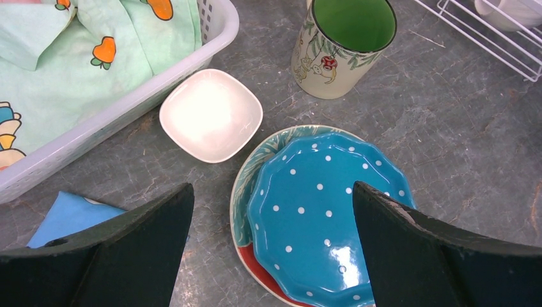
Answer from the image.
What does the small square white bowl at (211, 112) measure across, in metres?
Approx. 0.101 metres
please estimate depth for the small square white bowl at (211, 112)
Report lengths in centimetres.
Approx. 34.1 centimetres
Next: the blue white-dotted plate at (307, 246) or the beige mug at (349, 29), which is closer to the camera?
The blue white-dotted plate
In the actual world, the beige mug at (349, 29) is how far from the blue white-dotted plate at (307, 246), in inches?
Approx. 11.2 inches
